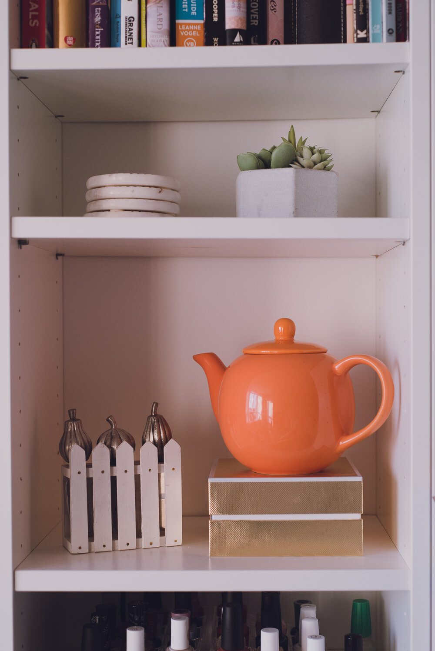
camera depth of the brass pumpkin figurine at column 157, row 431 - 901 mm
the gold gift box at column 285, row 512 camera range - 851 mm
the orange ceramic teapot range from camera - 841 mm
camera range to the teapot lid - 888 mm
